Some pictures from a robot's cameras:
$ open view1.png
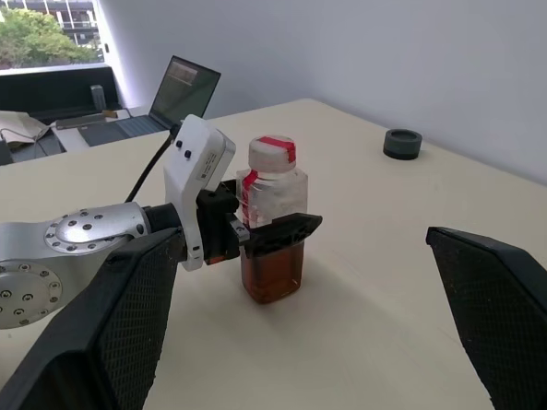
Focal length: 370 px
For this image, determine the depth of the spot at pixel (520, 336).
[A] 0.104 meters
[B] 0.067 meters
B
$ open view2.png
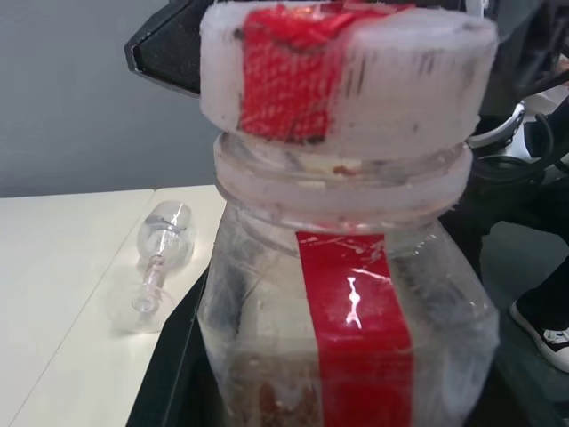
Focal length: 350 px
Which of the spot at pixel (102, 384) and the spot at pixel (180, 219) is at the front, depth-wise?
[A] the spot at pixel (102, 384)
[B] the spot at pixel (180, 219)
A
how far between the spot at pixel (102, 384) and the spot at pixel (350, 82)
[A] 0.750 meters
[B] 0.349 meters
B
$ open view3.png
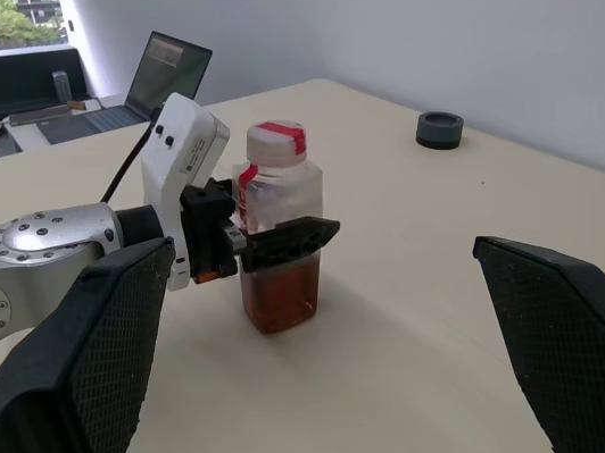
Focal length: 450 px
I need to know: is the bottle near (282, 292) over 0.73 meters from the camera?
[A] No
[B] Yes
A
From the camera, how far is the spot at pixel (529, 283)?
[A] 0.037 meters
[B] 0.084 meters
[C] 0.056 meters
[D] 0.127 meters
B
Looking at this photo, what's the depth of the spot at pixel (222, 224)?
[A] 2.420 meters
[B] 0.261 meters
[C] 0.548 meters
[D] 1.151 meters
B
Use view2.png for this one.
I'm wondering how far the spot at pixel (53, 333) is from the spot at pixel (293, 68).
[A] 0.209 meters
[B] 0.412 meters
B
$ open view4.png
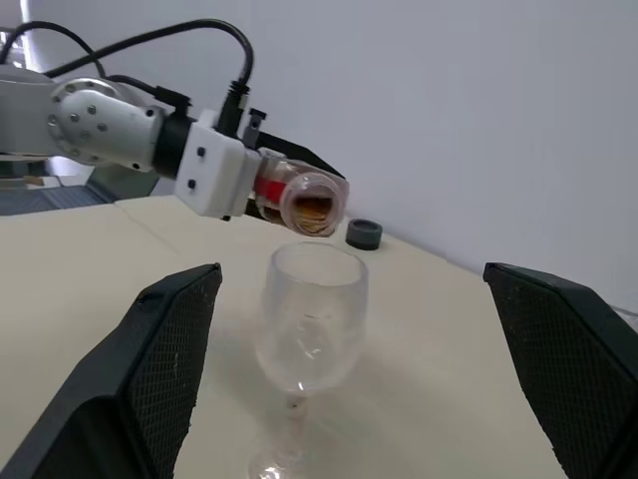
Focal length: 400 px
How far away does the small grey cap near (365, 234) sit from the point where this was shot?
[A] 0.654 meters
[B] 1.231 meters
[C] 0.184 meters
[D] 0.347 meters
A
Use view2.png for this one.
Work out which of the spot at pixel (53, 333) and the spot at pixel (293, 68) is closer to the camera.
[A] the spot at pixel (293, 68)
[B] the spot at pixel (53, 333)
A
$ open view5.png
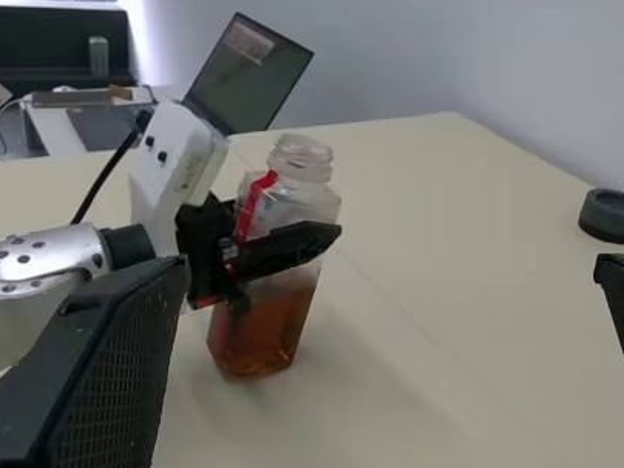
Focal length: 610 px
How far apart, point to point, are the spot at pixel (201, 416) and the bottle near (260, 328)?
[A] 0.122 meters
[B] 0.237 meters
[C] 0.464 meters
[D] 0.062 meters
D
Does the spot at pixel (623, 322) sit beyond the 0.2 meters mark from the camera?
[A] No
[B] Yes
A
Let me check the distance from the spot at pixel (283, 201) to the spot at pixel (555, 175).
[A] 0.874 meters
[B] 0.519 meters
B
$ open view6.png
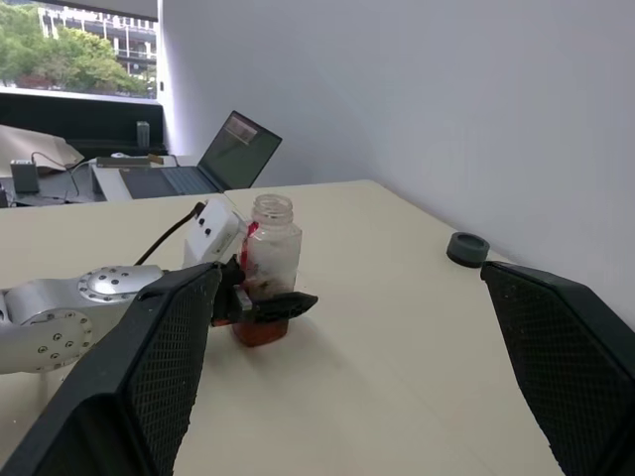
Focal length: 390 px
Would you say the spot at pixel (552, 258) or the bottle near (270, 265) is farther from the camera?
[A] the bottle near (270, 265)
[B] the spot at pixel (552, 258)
B
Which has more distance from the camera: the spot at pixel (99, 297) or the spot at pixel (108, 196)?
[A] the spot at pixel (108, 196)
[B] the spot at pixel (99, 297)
A
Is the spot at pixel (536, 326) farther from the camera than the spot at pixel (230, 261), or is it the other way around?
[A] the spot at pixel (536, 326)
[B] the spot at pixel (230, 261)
B
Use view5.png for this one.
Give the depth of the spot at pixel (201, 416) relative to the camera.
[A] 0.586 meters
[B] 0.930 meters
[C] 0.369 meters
C
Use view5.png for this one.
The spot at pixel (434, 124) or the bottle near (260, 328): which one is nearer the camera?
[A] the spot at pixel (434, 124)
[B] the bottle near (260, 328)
B
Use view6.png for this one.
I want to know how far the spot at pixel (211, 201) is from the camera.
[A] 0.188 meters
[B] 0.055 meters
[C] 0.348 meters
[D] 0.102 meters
C
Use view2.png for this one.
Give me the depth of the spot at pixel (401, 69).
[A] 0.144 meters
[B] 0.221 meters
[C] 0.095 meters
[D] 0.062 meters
D
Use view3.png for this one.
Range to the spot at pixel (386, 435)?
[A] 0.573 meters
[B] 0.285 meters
B
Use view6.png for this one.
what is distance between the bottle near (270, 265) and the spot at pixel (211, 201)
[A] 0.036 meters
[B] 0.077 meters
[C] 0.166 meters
B
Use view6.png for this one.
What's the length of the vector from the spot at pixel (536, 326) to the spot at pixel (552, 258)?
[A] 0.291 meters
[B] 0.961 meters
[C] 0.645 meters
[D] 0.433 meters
C
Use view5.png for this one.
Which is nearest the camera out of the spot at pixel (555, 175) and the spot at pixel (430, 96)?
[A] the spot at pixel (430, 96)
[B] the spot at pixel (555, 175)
B
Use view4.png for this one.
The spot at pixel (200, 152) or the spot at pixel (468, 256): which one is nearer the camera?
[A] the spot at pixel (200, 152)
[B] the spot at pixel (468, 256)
A
